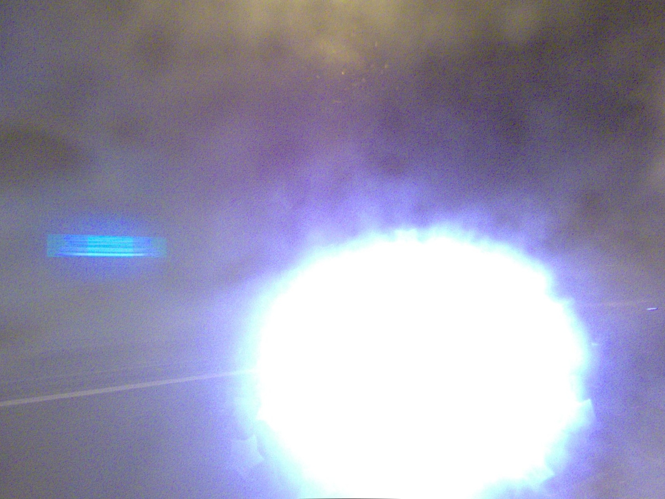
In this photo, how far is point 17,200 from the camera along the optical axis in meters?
5.40

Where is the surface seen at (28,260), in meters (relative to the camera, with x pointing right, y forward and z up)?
(-3.90, 5.45, -0.13)

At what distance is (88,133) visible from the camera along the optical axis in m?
5.70

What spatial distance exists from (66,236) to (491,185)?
823cm

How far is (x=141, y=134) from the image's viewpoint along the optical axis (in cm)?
597

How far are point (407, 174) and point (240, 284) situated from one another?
396cm

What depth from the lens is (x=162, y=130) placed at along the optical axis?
6.13 metres

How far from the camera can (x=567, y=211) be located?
10807 mm

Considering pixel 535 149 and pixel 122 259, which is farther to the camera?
pixel 535 149

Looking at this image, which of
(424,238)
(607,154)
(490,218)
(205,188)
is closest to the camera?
(205,188)

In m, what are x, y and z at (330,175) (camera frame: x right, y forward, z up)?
(-0.04, 7.47, 1.29)

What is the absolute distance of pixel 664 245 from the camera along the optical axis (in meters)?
13.2

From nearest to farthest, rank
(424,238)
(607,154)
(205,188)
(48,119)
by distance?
(48,119) → (205,188) → (424,238) → (607,154)

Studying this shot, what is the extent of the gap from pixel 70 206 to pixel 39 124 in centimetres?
103

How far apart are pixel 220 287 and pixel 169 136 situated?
2301 millimetres

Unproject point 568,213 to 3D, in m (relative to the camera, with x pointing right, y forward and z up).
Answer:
(6.44, 10.87, 0.94)

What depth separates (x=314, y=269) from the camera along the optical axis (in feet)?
24.0

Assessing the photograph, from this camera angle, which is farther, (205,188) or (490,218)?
(490,218)

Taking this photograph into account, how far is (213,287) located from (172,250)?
0.81 meters

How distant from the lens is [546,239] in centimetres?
1042

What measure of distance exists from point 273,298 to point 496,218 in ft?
19.1

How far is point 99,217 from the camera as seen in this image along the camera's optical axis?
19.1ft
